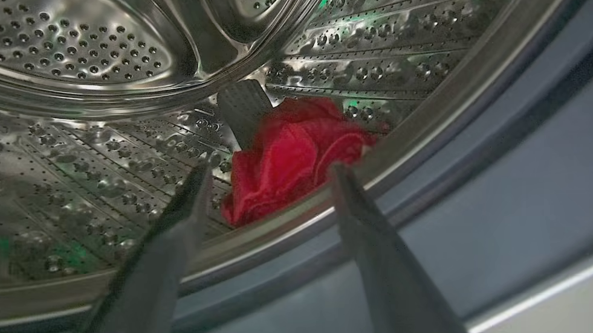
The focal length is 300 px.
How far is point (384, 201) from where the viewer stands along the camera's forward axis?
209 mm

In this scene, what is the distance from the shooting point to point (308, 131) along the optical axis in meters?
0.263

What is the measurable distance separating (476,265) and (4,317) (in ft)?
0.750

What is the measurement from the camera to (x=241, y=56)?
0.430m

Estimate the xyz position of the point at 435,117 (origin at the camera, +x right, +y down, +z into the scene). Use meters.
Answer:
(0.092, -0.032, 0.203)

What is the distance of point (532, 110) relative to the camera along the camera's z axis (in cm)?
15.8

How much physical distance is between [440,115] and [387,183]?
57mm

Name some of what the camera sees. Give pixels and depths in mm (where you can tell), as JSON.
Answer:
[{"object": "crumpled red garment", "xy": [294, 154], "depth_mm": 257}, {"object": "perforated steel drum", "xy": [44, 47]}]

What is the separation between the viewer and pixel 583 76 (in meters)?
0.137

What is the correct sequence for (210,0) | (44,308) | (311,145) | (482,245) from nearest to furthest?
(44,308) → (482,245) → (311,145) → (210,0)

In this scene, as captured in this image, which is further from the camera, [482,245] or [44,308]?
[482,245]

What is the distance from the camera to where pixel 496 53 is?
0.568 feet

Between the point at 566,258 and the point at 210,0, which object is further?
the point at 210,0

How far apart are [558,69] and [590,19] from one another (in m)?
0.024

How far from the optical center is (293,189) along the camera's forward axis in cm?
25.0

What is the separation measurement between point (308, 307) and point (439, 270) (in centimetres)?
7.9

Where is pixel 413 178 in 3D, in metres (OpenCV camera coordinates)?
(0.076, 0.008, 0.202)

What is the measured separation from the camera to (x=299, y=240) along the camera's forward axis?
0.701ft
